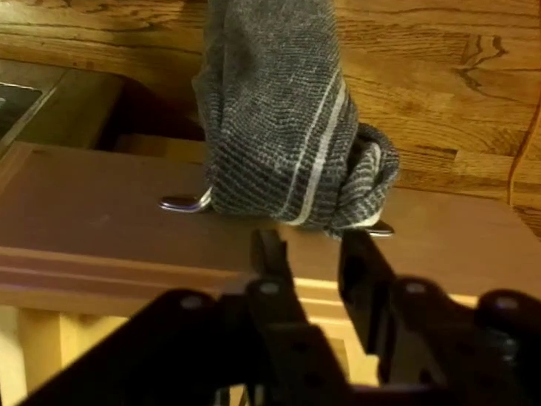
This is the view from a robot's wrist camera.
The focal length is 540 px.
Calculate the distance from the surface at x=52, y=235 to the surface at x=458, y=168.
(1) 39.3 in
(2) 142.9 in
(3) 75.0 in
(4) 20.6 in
1
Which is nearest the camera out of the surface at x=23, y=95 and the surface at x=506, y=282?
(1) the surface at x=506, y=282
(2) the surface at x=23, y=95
1
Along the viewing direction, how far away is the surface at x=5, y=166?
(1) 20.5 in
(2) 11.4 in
2
